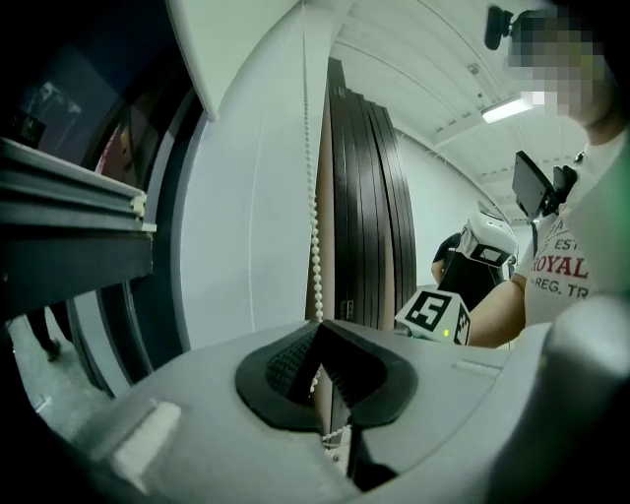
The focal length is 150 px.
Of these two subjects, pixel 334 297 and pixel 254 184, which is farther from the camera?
pixel 334 297

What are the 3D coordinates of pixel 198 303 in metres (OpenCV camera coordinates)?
(-0.217, 0.100, 0.226)

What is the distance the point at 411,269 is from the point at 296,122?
24.77 inches

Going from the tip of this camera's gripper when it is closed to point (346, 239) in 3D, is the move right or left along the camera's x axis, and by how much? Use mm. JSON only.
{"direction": "right", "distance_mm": 67}

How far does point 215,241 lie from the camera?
0.768 ft

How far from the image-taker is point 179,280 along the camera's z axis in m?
0.211

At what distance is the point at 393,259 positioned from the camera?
1.708ft

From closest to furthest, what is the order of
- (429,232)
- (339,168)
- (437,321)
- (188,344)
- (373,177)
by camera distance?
(437,321) < (188,344) < (339,168) < (373,177) < (429,232)

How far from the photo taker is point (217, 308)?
0.237 m

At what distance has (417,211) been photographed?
1.595 meters

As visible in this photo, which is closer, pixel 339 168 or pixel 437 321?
pixel 437 321

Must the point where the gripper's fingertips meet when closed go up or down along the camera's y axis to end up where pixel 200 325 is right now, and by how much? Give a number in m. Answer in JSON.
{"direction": "down", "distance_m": 0.092}

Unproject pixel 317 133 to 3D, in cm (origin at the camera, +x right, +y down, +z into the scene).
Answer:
(0.5, -25.1, 27.1)

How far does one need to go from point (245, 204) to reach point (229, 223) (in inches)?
1.77

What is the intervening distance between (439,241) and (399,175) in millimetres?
1836

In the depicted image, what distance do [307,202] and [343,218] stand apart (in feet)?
0.364

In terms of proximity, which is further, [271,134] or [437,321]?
[271,134]

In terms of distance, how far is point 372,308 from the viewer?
1.602 feet

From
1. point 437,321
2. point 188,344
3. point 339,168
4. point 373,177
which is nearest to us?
point 437,321

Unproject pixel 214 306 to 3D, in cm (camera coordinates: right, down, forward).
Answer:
(-18.7, 10.5, 23.5)

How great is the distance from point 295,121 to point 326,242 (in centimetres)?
28.1

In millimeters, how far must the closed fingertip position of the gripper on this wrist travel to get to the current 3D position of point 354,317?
311

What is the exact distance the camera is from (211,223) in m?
0.231

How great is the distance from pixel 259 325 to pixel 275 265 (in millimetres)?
123

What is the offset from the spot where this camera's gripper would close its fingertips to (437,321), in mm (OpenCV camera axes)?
(131, 28, 21)

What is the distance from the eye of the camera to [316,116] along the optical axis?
0.269 meters

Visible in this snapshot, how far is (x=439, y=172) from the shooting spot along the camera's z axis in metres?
1.726
